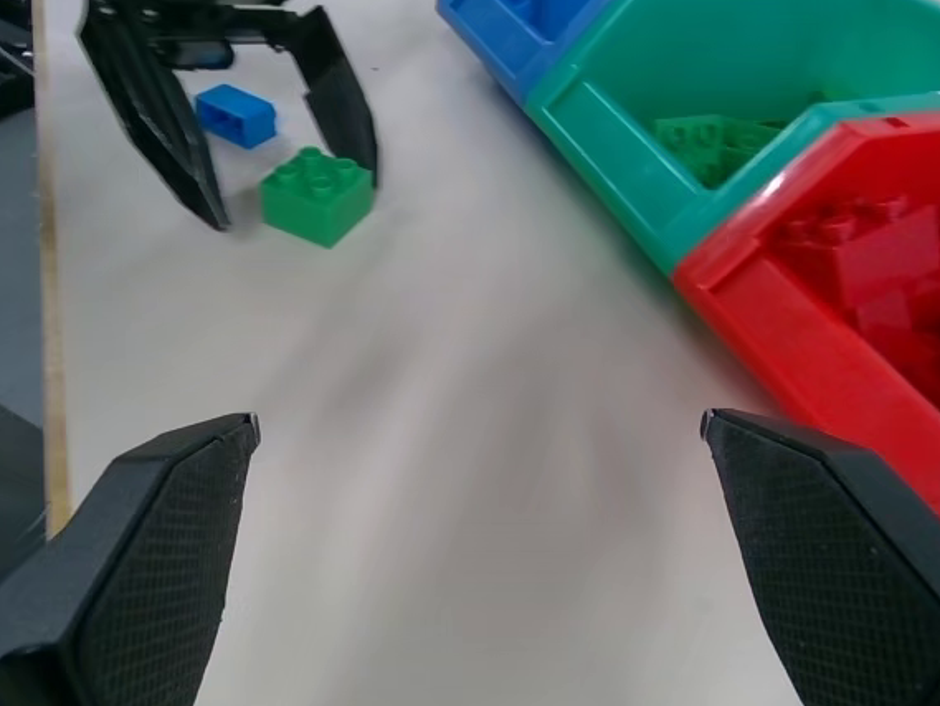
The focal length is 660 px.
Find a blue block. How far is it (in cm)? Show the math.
Position in the image: (237, 116)
Edge pixels: (226, 137), (246, 92)
Apparent size = sqrt((246 - 226)^2 + (137 - 92)^2) = 49 px
Real size: about 2.3 cm
Depth = focal length * real size / apparent size = 660 * 2.3 / 49 = 31.0 cm
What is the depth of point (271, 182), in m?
0.250
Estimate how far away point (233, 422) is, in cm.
9.5
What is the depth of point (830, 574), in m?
0.072
